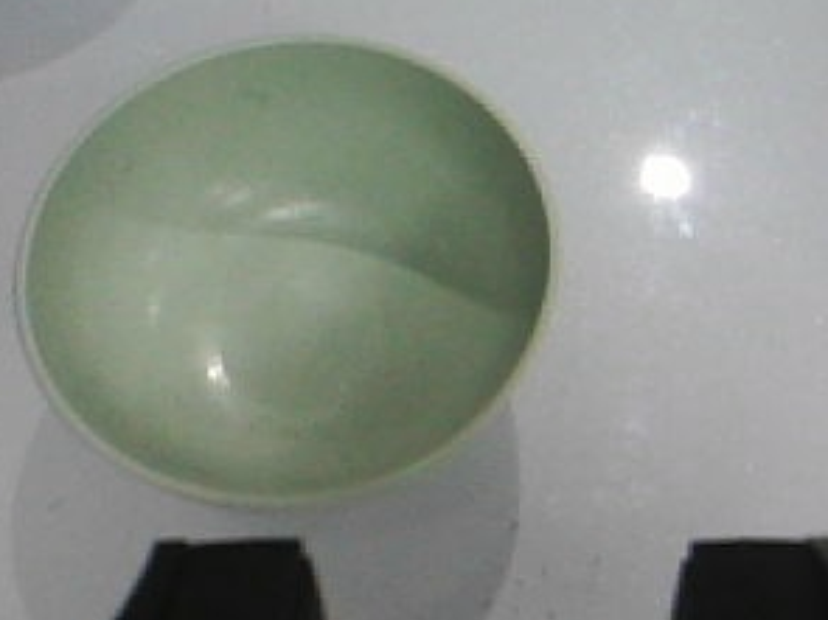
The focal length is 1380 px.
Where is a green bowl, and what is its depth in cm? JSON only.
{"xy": [284, 265], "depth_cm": 39.2}
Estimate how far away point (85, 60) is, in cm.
44.4
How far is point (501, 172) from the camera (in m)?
0.357
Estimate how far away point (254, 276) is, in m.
0.390
